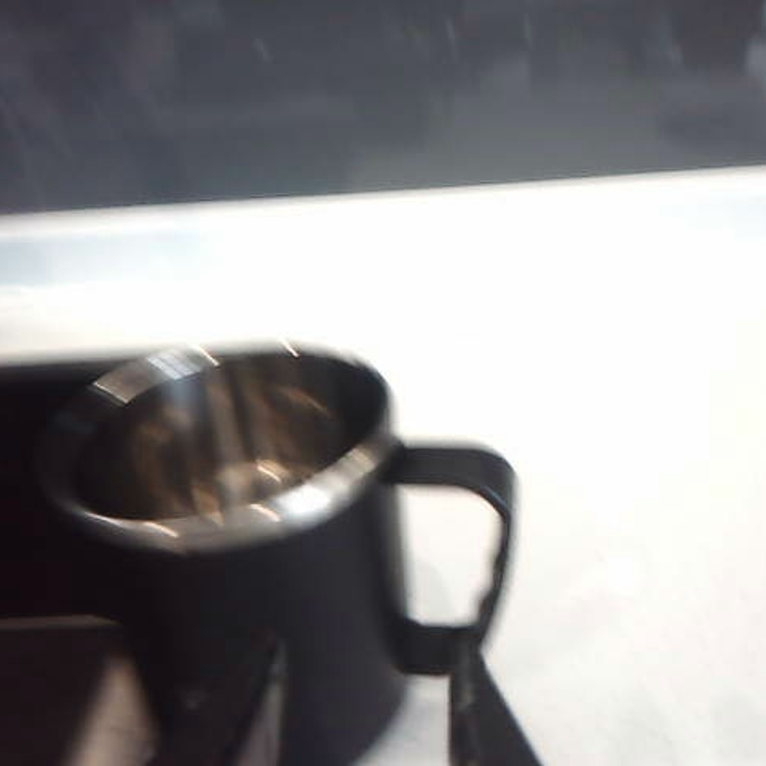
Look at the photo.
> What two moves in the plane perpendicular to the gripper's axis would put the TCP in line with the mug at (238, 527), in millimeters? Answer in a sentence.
Go 36mm left and 28mm down.
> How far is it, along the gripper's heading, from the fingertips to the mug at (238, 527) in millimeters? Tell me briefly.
55mm in the pointing direction.
